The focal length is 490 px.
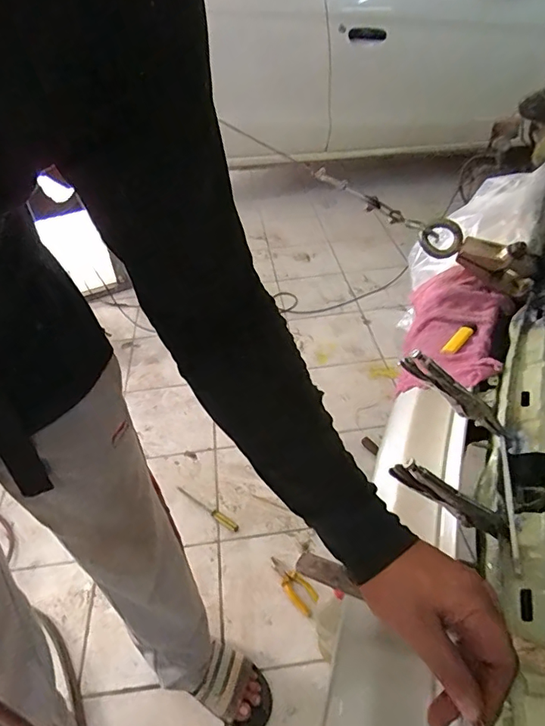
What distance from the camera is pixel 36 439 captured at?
528mm

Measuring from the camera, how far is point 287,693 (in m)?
1.01

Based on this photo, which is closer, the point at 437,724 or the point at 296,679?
the point at 437,724

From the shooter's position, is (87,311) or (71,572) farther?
(71,572)

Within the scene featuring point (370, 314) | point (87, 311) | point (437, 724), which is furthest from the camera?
point (370, 314)

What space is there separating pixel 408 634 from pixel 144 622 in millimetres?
644

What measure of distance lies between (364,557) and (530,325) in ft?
1.75

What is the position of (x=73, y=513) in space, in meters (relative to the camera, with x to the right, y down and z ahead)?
(-0.248, 0.189, 0.610)

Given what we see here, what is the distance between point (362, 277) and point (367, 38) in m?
1.14

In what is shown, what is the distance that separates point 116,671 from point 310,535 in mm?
527

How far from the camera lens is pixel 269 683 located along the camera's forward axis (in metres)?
1.03

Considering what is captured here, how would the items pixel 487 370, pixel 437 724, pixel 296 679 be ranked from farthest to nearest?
pixel 296 679
pixel 487 370
pixel 437 724

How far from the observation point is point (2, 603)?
26.66 inches

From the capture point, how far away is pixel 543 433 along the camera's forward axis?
1.878ft

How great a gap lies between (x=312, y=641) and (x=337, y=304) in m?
1.38

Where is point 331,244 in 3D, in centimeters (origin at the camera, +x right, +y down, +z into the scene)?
(29.7, -60.0, 247.6)

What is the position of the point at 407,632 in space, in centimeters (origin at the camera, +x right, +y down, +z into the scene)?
(9.6, 19.2, 34.8)

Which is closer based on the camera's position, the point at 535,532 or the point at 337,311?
the point at 535,532

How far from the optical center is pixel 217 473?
1.43m

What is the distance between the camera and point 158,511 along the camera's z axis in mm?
753

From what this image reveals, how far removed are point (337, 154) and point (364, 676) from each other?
2566 mm

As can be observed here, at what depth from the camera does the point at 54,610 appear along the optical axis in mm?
1153

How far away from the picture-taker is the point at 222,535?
1.28 meters
